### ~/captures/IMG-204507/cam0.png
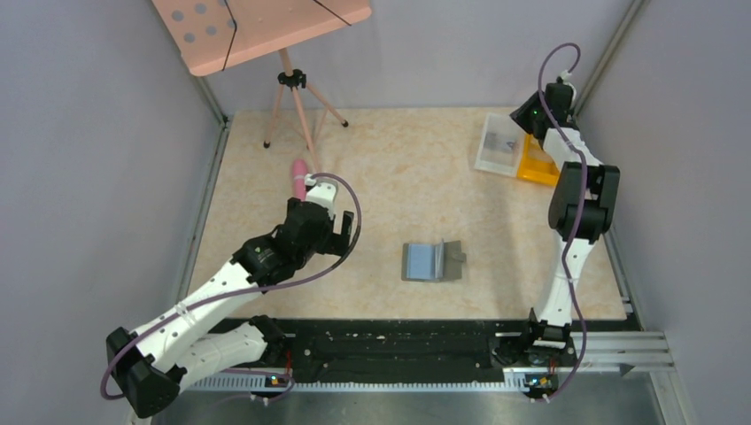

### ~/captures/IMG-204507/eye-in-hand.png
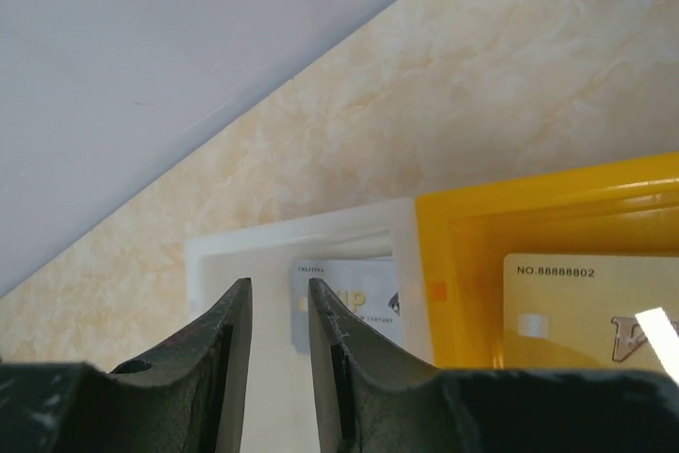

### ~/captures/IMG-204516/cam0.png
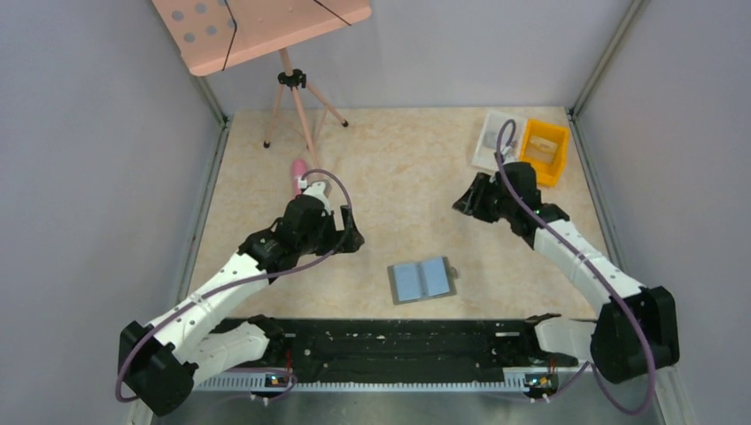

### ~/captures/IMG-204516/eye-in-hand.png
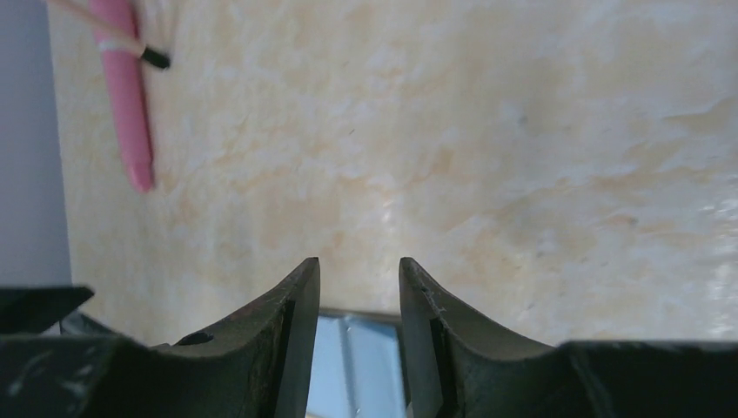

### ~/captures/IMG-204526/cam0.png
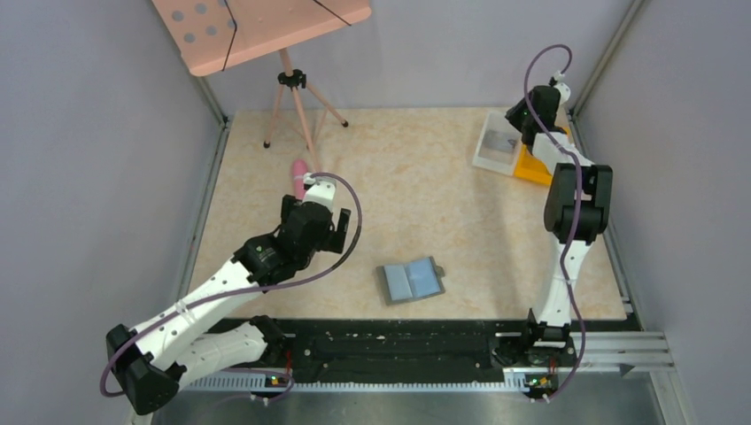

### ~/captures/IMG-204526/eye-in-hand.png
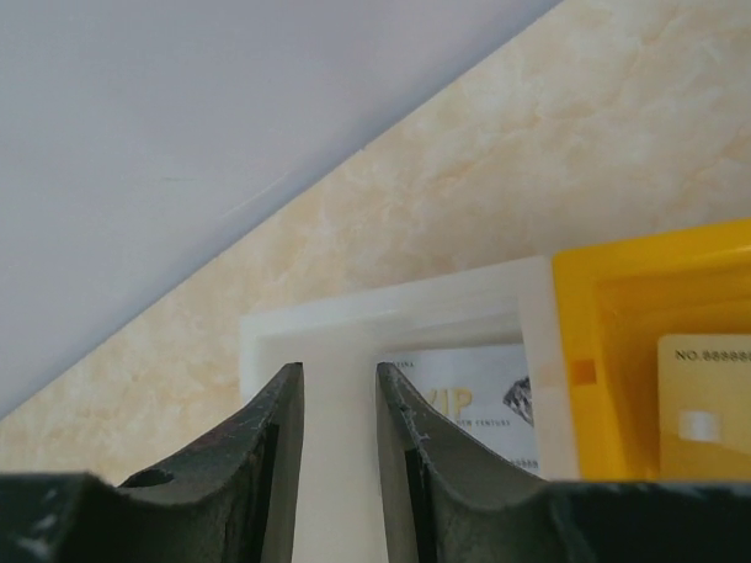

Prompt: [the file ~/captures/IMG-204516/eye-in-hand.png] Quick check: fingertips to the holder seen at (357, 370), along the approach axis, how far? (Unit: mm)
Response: about 18 millimeters

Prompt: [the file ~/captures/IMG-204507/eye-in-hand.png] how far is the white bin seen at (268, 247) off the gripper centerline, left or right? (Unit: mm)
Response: left 7 millimeters

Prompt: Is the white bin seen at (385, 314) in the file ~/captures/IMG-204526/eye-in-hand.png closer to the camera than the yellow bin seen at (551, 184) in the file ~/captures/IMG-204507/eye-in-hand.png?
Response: no

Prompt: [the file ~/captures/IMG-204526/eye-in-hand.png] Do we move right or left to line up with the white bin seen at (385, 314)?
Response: right

